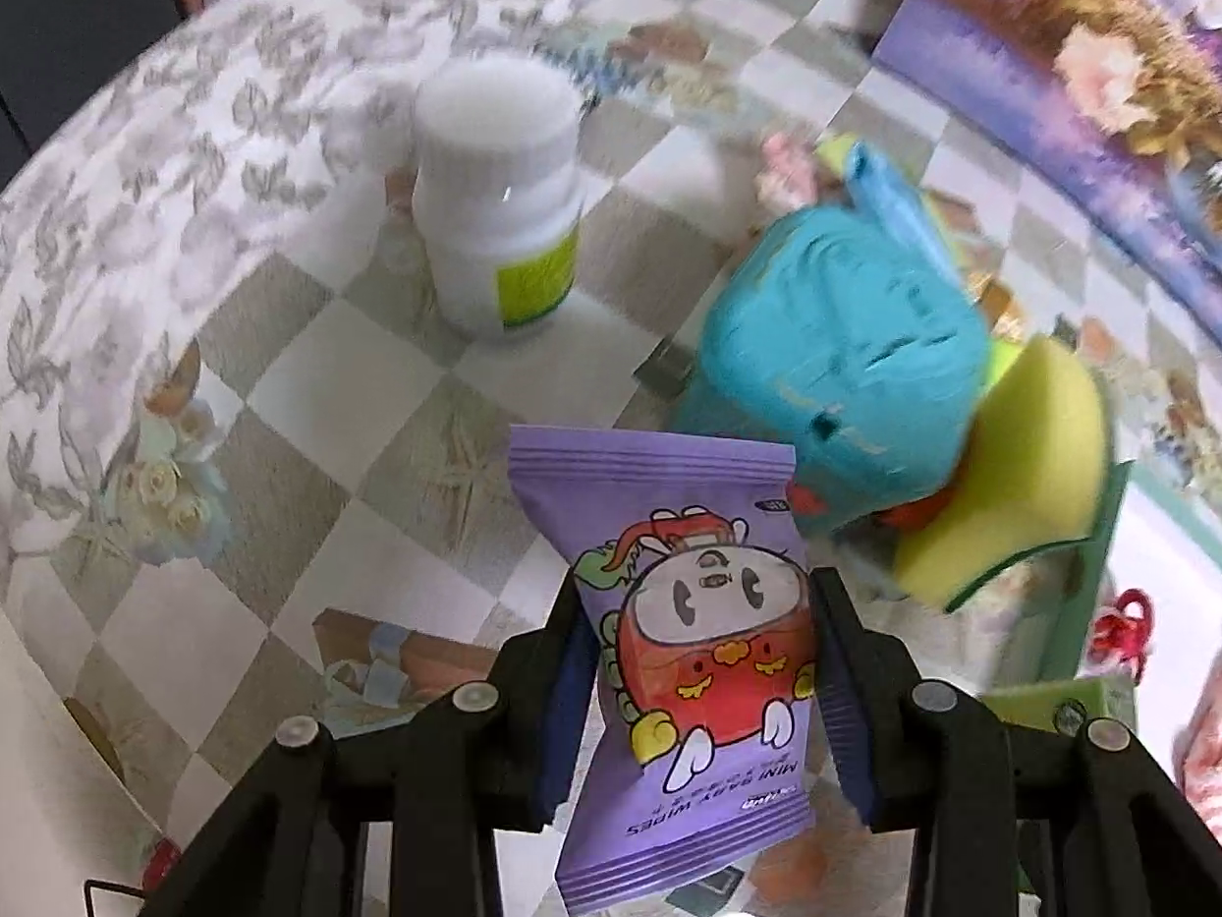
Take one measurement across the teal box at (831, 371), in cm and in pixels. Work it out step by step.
Physical size ≈ 8.1 cm
Opposite edges: (724, 288), (954, 466)
Size in the image = √((954 - 724)² + (466 - 288)²) = 291 px
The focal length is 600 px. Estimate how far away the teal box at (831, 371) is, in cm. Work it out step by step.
Distance from the camera = focal length · physical size / size in the image = 600 · 8.1 / 291 = 16.7 cm
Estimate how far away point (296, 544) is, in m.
0.182
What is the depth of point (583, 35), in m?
0.314
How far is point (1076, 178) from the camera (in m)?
0.357
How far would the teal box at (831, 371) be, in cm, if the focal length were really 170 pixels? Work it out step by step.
Distance from the camera = focal length · physical size / size in the image = 170 · 8.1 / 291 = 4.7 cm
